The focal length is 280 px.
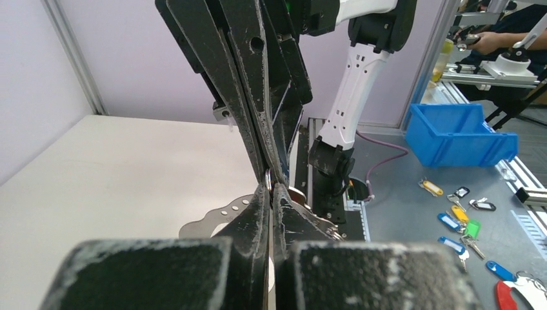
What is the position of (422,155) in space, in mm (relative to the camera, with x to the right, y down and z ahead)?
(399, -2, 747)

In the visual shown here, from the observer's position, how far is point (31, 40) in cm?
71.2

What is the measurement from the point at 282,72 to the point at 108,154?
74.3cm

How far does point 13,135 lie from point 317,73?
81.0 centimetres

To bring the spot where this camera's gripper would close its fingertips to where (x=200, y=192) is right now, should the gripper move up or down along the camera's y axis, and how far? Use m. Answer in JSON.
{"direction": "down", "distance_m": 0.069}

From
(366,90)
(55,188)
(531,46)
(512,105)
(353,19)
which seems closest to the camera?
(353,19)

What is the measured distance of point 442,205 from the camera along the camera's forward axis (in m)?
0.640

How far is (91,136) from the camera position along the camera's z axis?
82.3cm

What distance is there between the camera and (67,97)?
2.749 feet

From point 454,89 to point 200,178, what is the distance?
3.473ft

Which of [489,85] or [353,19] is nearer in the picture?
[353,19]

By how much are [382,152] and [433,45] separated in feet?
1.001

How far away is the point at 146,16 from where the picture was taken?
75.2 centimetres

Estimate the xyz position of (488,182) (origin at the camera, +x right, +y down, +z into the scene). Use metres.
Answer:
(0.545, 0.067, 0.700)

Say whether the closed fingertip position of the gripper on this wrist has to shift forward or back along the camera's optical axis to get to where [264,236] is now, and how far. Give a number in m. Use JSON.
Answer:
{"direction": "back", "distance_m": 0.069}

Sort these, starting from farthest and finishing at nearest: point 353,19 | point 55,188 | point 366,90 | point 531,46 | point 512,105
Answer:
point 512,105, point 531,46, point 55,188, point 366,90, point 353,19

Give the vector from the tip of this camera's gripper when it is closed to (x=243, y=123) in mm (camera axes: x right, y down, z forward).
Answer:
(-16, -36, 5)

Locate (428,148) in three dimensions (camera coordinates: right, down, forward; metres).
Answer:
(0.397, -0.019, 0.712)

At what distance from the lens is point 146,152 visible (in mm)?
772

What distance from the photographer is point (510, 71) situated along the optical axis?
1.146 metres

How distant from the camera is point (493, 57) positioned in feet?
4.086

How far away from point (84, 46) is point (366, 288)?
104.7 cm

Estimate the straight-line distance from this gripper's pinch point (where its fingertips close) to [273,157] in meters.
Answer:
0.017

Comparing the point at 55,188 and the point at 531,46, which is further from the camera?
the point at 531,46

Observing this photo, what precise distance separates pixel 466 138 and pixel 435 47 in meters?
0.250

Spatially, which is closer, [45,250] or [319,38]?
[45,250]

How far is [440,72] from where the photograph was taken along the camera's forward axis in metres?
1.080
